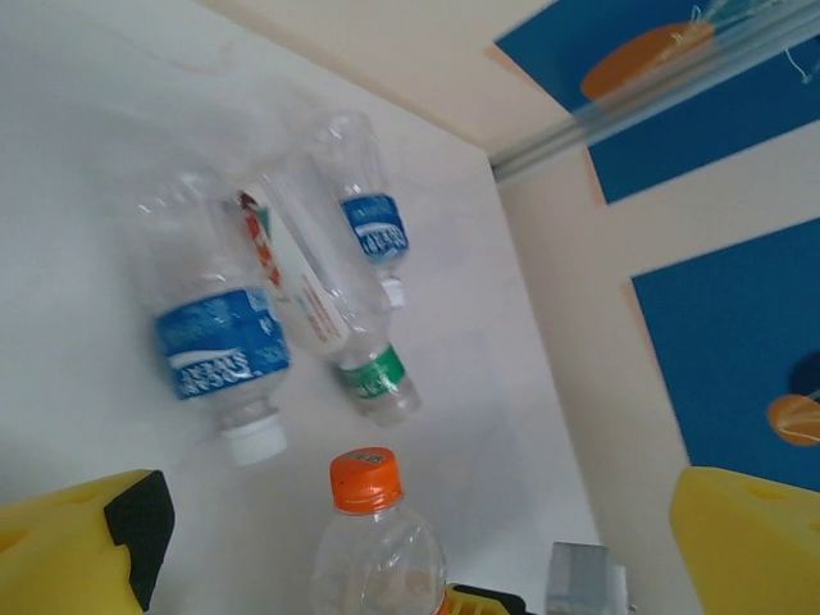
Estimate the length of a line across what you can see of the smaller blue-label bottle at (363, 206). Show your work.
Actual size ~ 15.7 cm
Opposite edges: (334, 114), (395, 308)
Size in the image = sqrt((395 - 334)**2 + (308 - 114)**2) = 203 px
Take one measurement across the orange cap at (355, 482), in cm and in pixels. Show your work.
Actual size ~ 3.0 cm
Opposite edges: (330, 487), (400, 475)
Size in the image = sqrt((400 - 330)**2 + (487 - 475)**2) = 71 px
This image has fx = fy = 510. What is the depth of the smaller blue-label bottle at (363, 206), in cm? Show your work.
Depth = focal length * actual size / size in the image = 510 * 15.7 / 203 = 39.4 cm
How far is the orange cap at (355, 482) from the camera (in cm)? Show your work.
Depth = focal length * actual size / size in the image = 510 * 3.0 / 71 = 21.5 cm
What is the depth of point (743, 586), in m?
0.075
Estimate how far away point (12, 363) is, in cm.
22.5
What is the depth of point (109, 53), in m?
0.310
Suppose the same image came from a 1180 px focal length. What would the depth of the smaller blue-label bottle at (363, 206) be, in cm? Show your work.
Depth = focal length * actual size / size in the image = 1180 * 15.7 / 203 = 91.3 cm
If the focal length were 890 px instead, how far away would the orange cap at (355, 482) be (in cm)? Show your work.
Depth = focal length * actual size / size in the image = 890 * 3.0 / 71 = 37.6 cm
